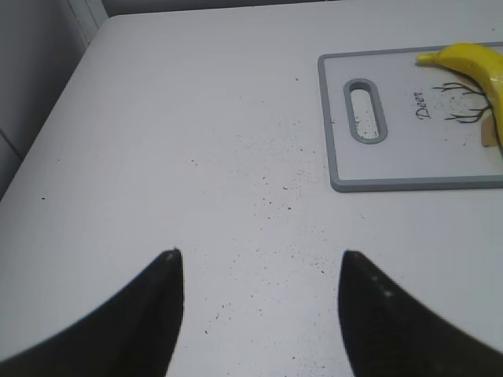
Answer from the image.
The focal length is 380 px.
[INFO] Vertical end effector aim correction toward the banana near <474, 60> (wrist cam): Up
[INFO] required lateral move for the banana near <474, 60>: Right
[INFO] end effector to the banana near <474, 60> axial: 0.37 meters
